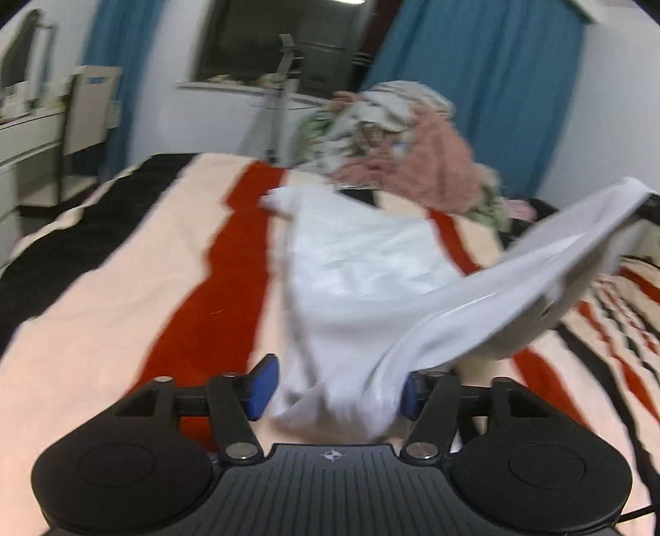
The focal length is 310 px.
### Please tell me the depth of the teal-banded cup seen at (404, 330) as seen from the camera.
no teal-banded cup in view

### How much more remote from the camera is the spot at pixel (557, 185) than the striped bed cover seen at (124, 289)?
140.9 centimetres

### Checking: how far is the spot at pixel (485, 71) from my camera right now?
137.8 centimetres

